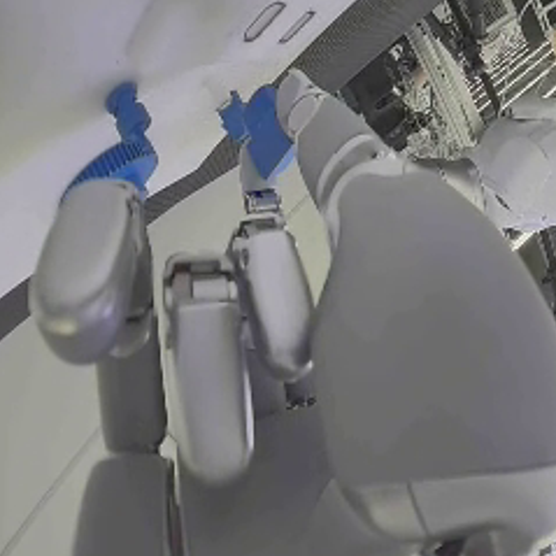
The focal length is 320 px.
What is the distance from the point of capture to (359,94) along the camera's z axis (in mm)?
1591

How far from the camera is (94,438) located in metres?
1.172

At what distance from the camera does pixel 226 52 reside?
13.9 centimetres

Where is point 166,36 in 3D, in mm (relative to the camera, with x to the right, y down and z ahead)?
(-44, -68, 98)

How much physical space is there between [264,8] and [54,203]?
0.426ft

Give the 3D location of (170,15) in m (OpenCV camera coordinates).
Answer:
(-0.039, -0.069, 0.089)

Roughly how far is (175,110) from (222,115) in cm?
6.2

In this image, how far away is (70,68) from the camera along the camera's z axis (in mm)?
77

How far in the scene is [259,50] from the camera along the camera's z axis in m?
0.161

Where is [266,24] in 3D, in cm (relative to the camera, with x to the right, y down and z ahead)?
(-0.9, -10.0, 13.7)

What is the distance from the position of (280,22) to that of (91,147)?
0.107 metres

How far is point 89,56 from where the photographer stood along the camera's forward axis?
0.080m

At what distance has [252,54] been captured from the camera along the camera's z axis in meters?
0.162

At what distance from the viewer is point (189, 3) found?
0.295 ft

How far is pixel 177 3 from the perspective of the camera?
0.086m
